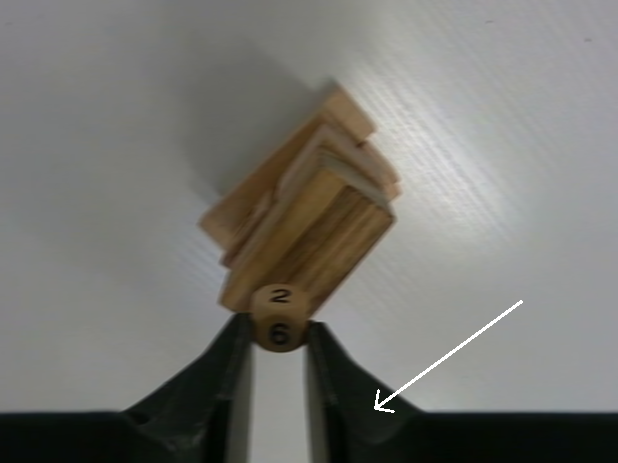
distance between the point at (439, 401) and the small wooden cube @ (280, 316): 194 mm
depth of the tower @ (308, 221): 152 mm
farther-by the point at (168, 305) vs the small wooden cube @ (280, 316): 131 mm
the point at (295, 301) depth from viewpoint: 138 mm
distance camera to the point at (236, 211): 214 mm
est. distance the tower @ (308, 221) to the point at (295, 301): 27 mm
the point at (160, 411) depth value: 73 mm
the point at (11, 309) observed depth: 267 mm
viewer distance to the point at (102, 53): 215 mm
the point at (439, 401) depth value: 289 mm
